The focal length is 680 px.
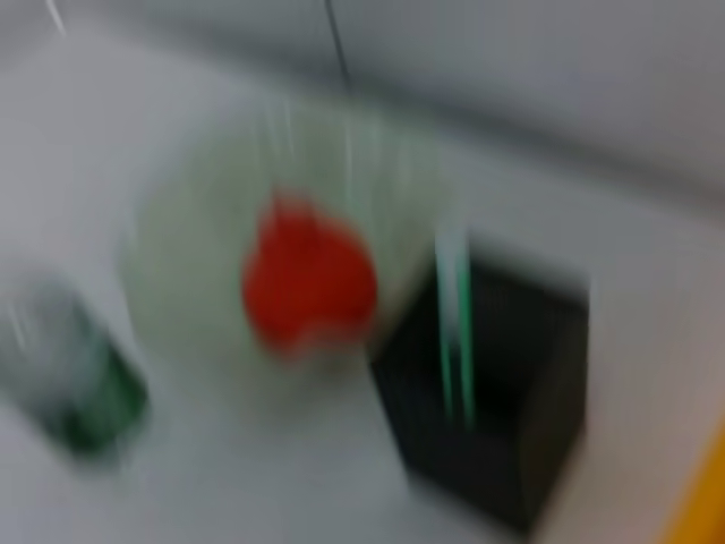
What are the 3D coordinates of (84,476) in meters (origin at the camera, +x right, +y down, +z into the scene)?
(-0.182, 0.129, 0.441)

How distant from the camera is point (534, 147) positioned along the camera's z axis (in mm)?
526

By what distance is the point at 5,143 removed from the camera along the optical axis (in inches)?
28.81

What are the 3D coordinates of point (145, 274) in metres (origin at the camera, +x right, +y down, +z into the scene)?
(-0.153, 0.001, 0.470)

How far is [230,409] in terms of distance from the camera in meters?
0.449

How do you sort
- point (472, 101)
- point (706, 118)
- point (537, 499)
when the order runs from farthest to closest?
point (472, 101)
point (706, 118)
point (537, 499)

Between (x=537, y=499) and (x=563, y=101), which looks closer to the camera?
(x=537, y=499)

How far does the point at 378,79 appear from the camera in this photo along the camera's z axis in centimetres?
57.3

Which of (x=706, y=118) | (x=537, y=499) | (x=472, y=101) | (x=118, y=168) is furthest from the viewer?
(x=118, y=168)

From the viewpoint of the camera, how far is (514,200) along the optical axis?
0.512 metres

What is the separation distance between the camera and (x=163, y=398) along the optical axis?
1.536ft

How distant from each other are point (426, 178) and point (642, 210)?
158mm

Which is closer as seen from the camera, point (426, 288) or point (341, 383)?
point (426, 288)

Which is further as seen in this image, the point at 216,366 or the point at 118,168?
the point at 118,168

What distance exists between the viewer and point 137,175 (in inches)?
25.30

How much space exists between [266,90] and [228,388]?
329 millimetres

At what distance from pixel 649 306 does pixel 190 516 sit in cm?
30.5

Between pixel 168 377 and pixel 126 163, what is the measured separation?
26.9cm

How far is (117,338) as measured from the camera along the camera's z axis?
0.514m

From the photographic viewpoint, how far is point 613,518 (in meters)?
0.352

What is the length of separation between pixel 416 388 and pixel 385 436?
0.371 ft

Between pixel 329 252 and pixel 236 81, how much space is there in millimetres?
336

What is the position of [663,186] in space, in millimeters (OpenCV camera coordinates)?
(201, -60, 476)
